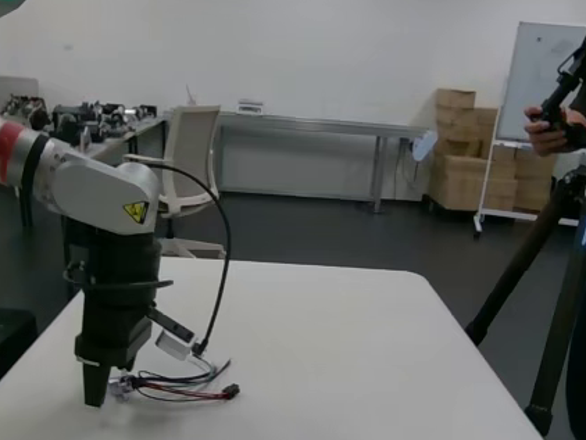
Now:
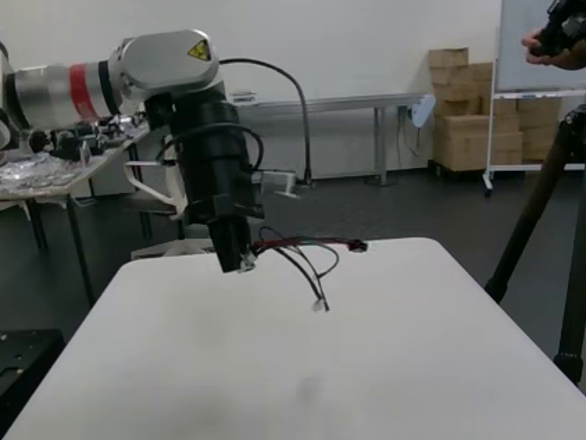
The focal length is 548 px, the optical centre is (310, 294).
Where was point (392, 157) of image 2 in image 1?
[388, 186]
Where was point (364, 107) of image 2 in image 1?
[367, 134]
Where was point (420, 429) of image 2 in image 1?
out of view
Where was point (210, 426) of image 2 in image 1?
[180, 436]
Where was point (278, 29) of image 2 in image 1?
[294, 46]
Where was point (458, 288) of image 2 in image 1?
[441, 327]
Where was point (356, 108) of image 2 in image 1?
[359, 134]
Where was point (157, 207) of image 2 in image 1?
hidden
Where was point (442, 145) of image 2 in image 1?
[438, 181]
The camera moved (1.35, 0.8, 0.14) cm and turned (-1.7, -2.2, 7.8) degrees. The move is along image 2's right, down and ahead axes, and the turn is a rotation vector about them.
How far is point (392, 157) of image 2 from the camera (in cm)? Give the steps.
Same point in image 1: (388, 186)
Lens distortion: small
Corrected for the turn = (388, 186) rotated by (1.7, 2.2, -7.8) degrees = (393, 157)
Shift in x = 393 - 392 = 1 px, too small to triangulate
Estimated depth ≈ 506.3 cm
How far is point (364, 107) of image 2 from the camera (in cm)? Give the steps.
Same point in image 1: (367, 134)
Lens distortion: small
Corrected for the turn = (367, 134) rotated by (1.7, 2.2, -7.8) degrees = (365, 108)
Shift in x = 365 - 364 = 1 px, too small to triangulate
Estimated depth ≈ 465.3 cm
